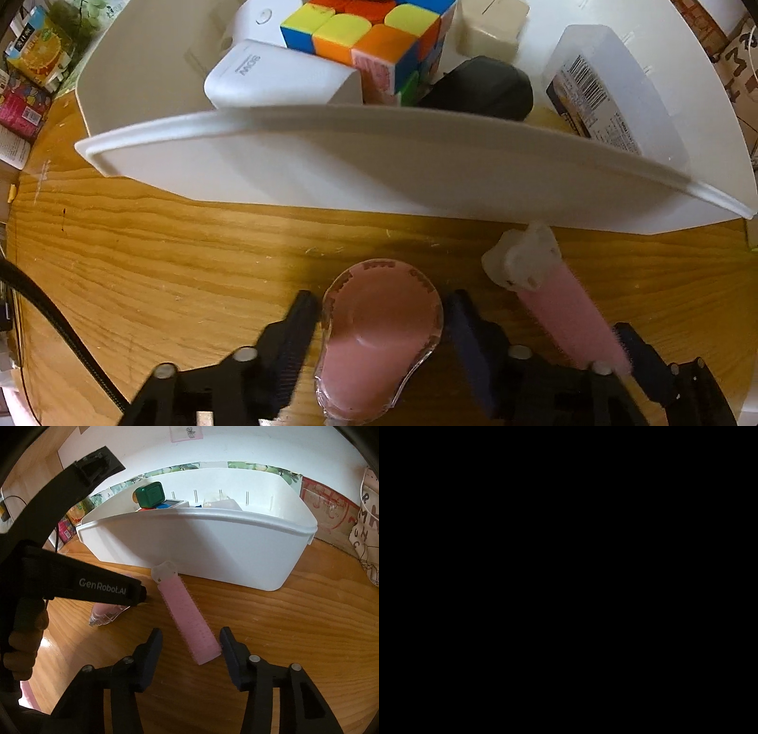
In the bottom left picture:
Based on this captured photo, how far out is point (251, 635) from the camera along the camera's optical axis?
12.2cm

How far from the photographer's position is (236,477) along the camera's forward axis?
22.0cm

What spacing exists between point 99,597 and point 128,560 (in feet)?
0.44

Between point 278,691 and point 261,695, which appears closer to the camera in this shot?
point 261,695

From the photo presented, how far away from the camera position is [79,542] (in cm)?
34.0

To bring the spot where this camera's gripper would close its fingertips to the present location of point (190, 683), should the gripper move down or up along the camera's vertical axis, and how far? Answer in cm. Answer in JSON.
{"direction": "down", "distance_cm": 3.9}

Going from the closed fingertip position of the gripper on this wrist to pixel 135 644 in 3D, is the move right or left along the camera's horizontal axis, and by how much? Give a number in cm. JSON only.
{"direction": "left", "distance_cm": 5.8}

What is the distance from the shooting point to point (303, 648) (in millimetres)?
103

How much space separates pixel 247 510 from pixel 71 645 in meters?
0.39

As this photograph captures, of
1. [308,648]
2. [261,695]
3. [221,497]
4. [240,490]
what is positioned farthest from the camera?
[221,497]

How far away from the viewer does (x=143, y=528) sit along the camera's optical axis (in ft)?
0.40

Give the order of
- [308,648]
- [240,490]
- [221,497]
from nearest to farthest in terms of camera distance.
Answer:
[308,648] < [240,490] < [221,497]

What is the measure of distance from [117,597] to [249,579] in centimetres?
11.7

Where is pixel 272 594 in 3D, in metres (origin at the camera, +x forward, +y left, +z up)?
(0.142, -0.087, 0.000)

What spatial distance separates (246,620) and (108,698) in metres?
0.16

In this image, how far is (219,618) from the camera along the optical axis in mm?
137

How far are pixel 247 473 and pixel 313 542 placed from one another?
0.18 meters

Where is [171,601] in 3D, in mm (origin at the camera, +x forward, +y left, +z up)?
(129, 18, -7)

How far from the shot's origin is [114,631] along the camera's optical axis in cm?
14.6

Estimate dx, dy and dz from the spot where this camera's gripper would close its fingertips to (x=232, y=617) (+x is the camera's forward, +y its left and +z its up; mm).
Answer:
(6, -38, 14)

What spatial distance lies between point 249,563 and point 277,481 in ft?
0.72

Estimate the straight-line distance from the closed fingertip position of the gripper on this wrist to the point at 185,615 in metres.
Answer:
0.02

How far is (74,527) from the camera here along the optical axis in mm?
406

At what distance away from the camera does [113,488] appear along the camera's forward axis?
1.089 ft

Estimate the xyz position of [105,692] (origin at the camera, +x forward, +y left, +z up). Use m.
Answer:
(0.105, 0.089, -0.102)

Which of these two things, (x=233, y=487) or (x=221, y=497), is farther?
(x=221, y=497)
